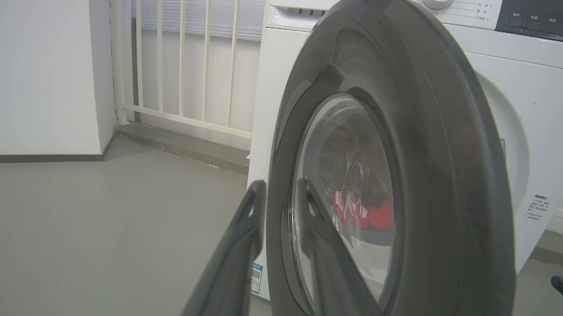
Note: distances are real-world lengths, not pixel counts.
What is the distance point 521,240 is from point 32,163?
2152mm

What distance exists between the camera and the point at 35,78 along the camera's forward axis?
1.26 m

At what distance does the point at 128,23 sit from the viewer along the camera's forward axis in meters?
1.53

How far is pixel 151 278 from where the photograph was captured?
745 millimetres

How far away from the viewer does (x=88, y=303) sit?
63.4 cm

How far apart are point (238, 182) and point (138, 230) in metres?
0.60

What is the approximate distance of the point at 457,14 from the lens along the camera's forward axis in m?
0.38

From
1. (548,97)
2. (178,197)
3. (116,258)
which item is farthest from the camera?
(178,197)

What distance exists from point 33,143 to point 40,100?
269 mm

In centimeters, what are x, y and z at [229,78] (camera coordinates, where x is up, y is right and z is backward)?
(47.6, -30.8, -144.7)

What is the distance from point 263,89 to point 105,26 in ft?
4.99

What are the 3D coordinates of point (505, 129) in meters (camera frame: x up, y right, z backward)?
(0.052, 0.396, -0.409)

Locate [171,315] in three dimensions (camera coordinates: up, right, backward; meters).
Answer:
(-0.433, -0.301, -0.632)

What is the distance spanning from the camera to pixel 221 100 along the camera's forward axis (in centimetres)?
153.4

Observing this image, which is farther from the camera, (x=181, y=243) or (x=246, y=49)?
(x=246, y=49)

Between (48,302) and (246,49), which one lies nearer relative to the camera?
(48,302)

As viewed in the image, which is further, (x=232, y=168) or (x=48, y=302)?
(x=232, y=168)

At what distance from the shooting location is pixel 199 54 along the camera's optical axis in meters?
1.47

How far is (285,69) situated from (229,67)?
3.453 ft

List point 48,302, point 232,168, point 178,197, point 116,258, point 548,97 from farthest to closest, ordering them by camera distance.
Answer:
point 232,168, point 178,197, point 116,258, point 48,302, point 548,97

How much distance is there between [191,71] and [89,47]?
548 millimetres

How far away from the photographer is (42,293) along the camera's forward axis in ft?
2.09

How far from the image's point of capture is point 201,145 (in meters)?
1.66
